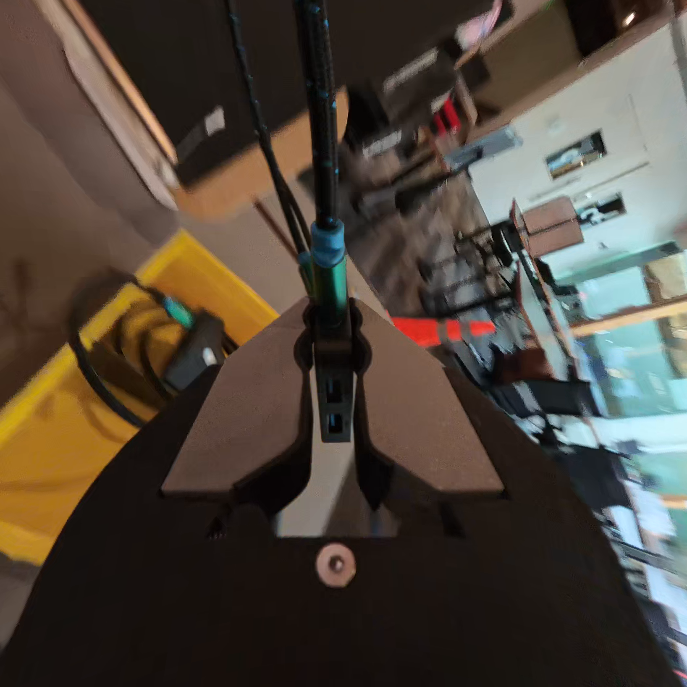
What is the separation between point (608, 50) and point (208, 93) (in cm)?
724.8

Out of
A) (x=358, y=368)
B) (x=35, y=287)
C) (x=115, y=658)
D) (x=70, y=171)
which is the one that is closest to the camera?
(x=115, y=658)

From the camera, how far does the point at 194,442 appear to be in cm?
7.3

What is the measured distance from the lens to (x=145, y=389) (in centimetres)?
35.6

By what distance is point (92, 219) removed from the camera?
1.261 ft

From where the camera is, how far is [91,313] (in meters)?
0.361

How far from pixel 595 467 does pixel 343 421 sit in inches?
84.05

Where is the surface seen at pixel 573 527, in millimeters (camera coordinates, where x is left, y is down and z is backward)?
(-40, 32, -61)

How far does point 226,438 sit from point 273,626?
1.45 inches

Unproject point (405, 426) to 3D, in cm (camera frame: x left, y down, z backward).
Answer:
(-1.4, 1.9, -7.8)

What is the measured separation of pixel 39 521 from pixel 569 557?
1.301ft

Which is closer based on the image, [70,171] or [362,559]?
[362,559]

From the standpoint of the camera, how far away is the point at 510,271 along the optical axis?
16.452 ft

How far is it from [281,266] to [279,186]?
0.382m

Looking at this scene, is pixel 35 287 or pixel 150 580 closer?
pixel 150 580

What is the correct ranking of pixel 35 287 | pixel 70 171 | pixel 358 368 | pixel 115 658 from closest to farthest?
1. pixel 115 658
2. pixel 358 368
3. pixel 35 287
4. pixel 70 171

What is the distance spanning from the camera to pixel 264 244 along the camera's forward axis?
597 millimetres

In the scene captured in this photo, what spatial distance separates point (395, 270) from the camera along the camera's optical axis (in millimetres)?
2799

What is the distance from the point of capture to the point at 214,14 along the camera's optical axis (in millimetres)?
343

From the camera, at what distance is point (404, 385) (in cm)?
9.0

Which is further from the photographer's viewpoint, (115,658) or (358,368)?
(358,368)

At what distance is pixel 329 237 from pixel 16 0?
617mm

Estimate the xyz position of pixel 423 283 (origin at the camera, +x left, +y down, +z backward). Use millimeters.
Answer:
(-752, -575, -3192)
